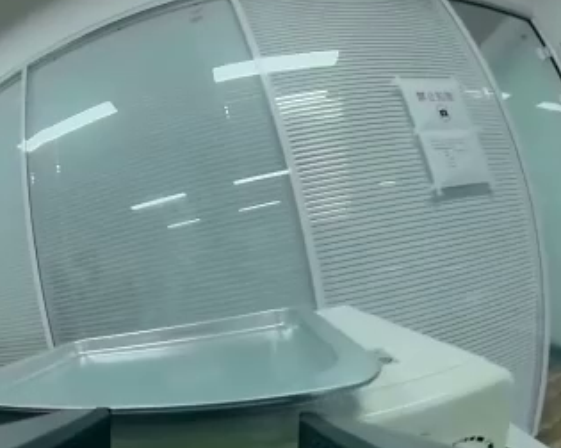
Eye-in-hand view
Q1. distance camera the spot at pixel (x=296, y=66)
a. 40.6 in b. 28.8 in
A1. a

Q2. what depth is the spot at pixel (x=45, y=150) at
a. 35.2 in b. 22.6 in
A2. a

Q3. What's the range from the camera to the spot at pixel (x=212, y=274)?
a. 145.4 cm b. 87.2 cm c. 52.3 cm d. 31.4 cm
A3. b

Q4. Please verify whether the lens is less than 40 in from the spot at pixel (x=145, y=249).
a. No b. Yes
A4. b

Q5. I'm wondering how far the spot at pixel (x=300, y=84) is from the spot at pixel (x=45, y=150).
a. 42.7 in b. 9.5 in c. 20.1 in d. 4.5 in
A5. a

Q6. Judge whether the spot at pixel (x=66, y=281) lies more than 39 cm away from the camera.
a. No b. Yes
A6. b

